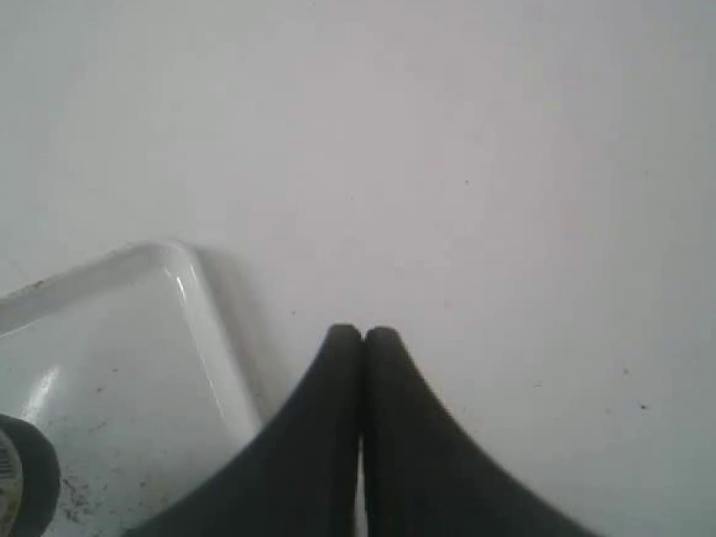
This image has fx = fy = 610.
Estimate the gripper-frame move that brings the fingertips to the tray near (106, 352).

5.4 inches left, then 4.6 inches down, then 7.5 inches forward

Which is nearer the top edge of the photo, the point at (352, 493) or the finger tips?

the finger tips

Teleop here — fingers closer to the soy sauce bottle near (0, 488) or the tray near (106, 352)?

the soy sauce bottle

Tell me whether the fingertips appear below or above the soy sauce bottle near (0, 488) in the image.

above

